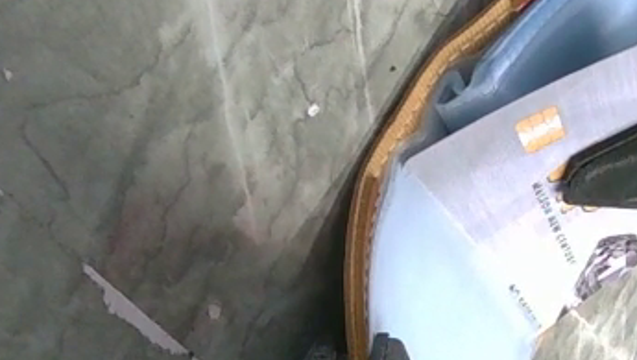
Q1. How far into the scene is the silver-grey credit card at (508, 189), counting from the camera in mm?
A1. 161

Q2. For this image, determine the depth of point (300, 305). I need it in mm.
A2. 144

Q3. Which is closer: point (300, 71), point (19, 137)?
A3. point (19, 137)

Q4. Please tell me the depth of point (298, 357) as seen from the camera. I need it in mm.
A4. 148

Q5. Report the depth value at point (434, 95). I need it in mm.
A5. 151

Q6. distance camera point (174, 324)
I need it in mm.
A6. 125

